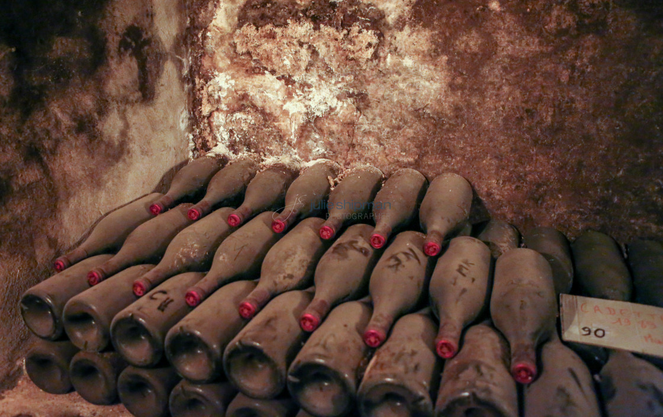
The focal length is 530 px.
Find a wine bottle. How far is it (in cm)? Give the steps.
Pixel: (524, 307)
Edges: (521, 248), (526, 382)
Span in pixels = √((526 - 521)² + (382 - 248)²) = 134 px
Real span ≈ 17.0 cm
Depth = focal length · real span / span in pixels = 530 · 17.0 / 134 = 67.2 cm
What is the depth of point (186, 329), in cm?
68.6
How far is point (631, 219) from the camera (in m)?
0.895
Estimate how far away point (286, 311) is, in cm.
71.2
